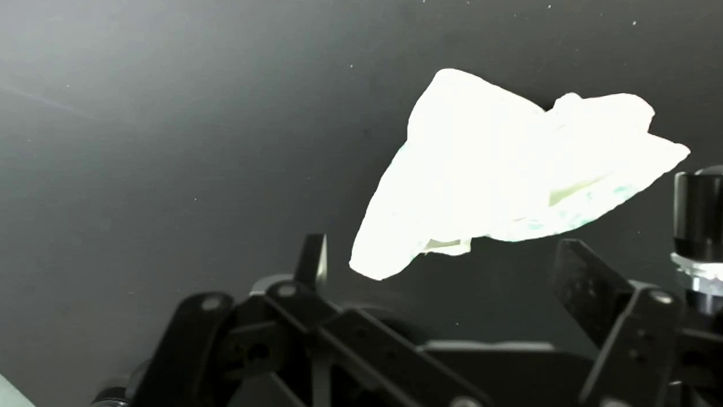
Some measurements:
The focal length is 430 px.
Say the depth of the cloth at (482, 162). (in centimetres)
Looks like 33.0 centimetres.

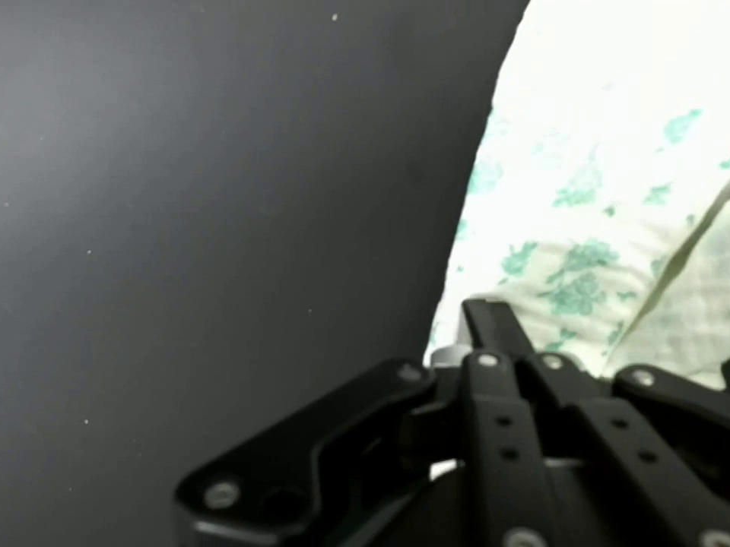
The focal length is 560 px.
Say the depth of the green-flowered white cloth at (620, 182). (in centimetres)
Looks like 15.3 centimetres.

